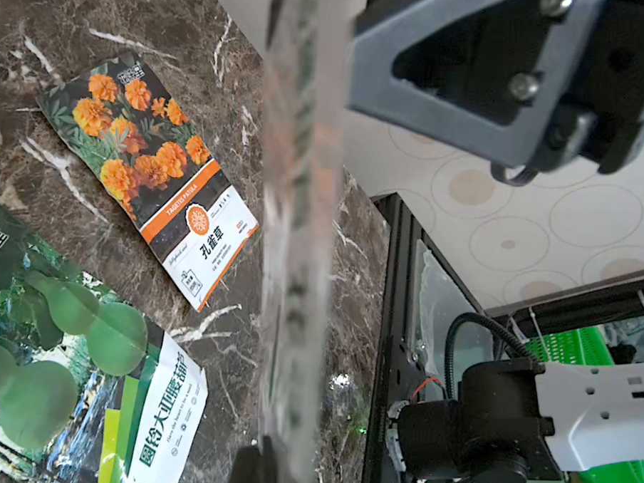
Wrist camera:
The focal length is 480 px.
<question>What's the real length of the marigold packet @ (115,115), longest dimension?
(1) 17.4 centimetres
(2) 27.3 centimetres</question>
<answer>1</answer>
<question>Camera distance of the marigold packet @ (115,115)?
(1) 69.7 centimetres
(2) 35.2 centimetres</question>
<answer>2</answer>
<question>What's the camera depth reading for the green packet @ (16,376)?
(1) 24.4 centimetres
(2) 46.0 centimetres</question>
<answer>1</answer>
